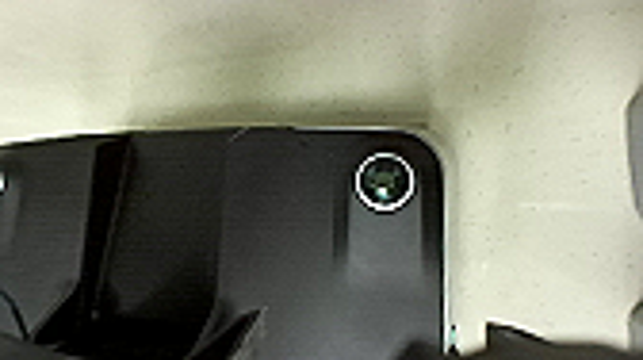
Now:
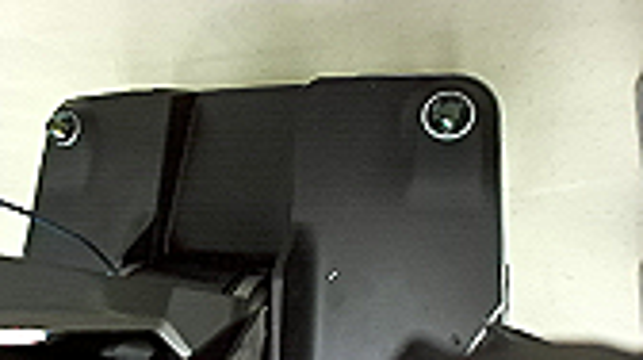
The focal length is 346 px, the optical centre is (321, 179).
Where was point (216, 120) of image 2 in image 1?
[149, 168]
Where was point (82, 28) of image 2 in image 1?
[38, 48]
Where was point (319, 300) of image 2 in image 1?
out of view
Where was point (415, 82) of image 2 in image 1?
[351, 137]
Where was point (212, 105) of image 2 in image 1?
[147, 146]
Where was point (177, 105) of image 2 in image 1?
[103, 155]
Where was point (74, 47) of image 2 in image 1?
[31, 69]
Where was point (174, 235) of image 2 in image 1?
[105, 295]
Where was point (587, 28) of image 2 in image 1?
[572, 44]
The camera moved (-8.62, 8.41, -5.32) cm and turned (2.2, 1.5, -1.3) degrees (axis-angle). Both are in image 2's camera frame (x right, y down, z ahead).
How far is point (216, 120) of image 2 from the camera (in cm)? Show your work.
Same point in image 1: (149, 168)
Lens distortion: small
Corrected for the turn = (149, 168) rotated by (-2.2, -1.5, 1.3) degrees = (138, 177)
Disparity in x = 138 - 216 = -78 px
Pixels from centre = 138 - 321 = -183 px
Depth = (focal length * move right - pixels from centre * move ahead) / disparity = (346 * (-8.62) - (-183) * (-5.32)) / (-78) = (-2982.52 - 973.56) / (-78) = -3956.08 / (-78) = 50.7 cm
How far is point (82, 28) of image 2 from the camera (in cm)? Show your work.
Same point in image 1: (38, 48)
Lens distortion: small
Corrected for the turn = (38, 48) rotated by (-2.2, -1.5, 1.3) degrees = (30, 54)
Disparity in x = 30 - 82 = -52 px
Pixels from centre = 30 - 321 = -291 px
Depth = (focal length * move right - pixels from centre * move ahead) / disparity = (346 * (-8.62) - (-291) * (-5.32)) / (-52) = (-2982.52 - 1548.12) / (-52) = -4530.64 / (-52) = 87.1 cm
